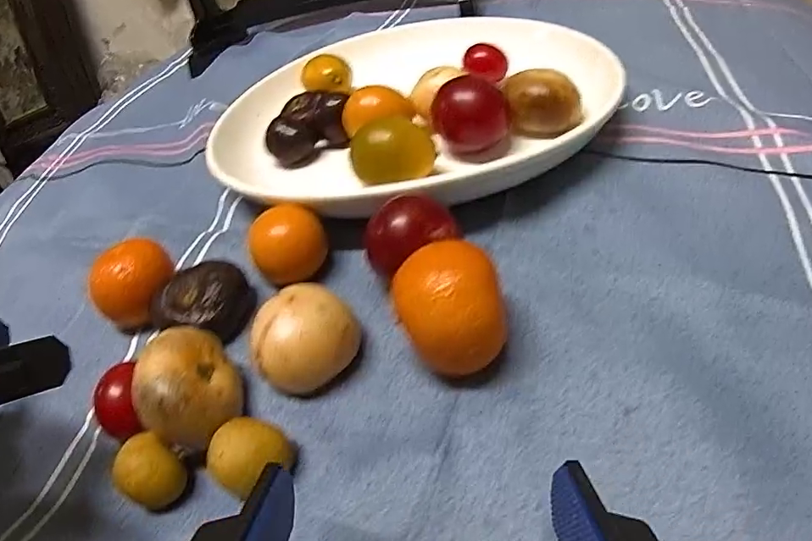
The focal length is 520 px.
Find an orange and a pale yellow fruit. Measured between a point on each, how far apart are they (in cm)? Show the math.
Orange: pixel (448, 301), depth ≈ 15.6 cm
Pale yellow fruit: pixel (241, 446), depth ≈ 15.3 cm
Offset across the image ≈ 7.8 cm
Depth offset = 15.6 − 15.3 = 0.3 cm
Total distance = √(offset across the image² + depth offset²) = √(7.8² + 0.3²) = 7.8 cm
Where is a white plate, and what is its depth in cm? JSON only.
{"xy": [392, 57], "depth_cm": 36.7}
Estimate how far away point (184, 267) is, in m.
0.26
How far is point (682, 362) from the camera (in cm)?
16.3
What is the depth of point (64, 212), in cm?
35.0
